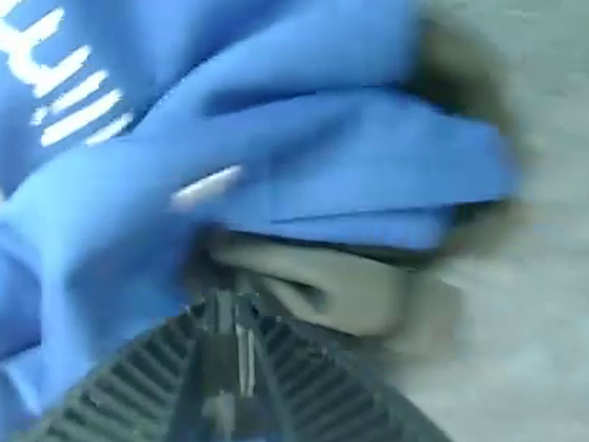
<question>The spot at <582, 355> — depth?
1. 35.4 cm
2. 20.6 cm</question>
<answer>2</answer>
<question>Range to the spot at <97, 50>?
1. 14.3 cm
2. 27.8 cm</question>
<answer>1</answer>
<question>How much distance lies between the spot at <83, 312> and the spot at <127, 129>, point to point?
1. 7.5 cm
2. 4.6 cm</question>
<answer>2</answer>
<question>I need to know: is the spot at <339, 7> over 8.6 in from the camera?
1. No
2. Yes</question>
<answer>1</answer>
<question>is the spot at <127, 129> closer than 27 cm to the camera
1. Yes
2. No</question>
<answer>1</answer>
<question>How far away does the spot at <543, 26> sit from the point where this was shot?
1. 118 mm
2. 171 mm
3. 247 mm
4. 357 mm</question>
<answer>2</answer>
